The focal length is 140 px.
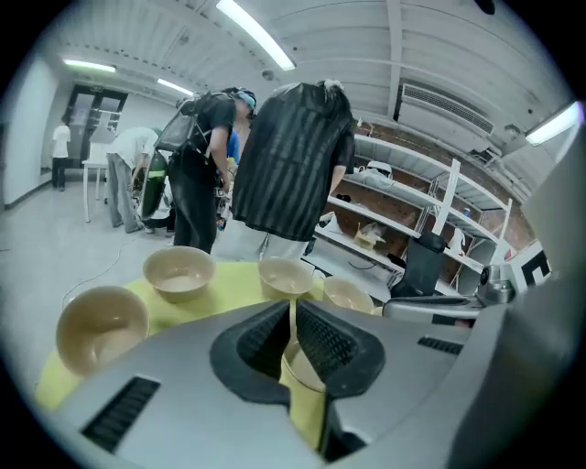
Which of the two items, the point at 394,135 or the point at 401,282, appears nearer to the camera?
the point at 401,282

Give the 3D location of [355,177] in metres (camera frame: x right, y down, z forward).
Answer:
(0.883, -0.762, 1.783)

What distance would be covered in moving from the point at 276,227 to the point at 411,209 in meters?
2.312

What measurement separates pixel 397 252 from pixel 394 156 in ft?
4.751

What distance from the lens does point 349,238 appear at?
189.7 centimetres

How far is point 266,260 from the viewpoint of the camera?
11.46 inches

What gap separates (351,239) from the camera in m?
1.861

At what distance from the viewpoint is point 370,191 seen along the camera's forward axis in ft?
6.721

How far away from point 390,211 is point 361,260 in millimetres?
946

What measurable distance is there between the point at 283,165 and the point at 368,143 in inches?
66.76

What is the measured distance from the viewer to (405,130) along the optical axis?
5.303ft

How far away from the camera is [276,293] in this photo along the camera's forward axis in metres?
0.225

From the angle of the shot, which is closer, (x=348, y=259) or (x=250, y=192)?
(x=250, y=192)

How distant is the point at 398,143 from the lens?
1750 millimetres

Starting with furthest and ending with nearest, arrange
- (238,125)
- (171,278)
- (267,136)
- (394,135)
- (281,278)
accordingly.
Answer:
1. (238,125)
2. (394,135)
3. (267,136)
4. (281,278)
5. (171,278)

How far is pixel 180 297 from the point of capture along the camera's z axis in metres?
0.151

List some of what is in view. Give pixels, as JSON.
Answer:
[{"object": "bowl", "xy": [309, 374]}]

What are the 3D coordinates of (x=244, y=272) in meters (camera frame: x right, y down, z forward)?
(-0.112, 0.095, 0.302)
